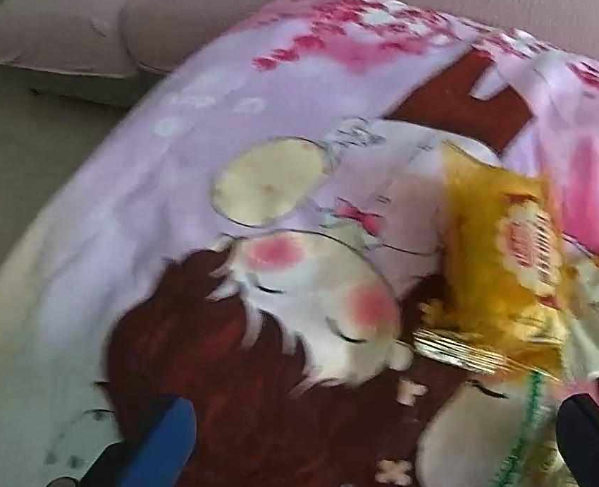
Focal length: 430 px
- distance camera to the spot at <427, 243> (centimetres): 20.6
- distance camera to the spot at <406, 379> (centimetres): 17.8
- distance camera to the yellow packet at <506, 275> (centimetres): 15.1
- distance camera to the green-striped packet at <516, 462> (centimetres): 14.7
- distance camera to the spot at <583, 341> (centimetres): 16.1
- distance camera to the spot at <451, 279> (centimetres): 17.7
